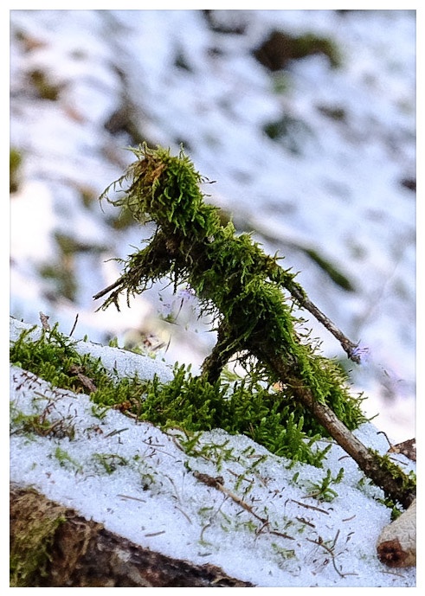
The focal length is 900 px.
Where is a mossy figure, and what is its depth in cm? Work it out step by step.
Location: (237, 298)
Opposite edges: (128, 169), (411, 498)
Apparent span = √((411 - 128)² + (498 - 169)²) = 434 px
Physical span ≈ 22.0 cm
Distance from the camera = focal length × physical span / apparent span = 900 × 22.0 / 434 = 45.6 cm
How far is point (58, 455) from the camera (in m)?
0.399
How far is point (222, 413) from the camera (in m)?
0.459
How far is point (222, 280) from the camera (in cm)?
45.3
